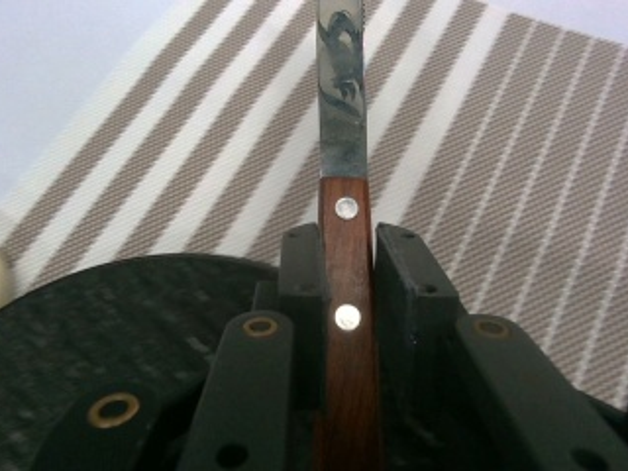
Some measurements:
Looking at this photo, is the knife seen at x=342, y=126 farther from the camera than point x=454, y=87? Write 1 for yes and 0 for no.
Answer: 0
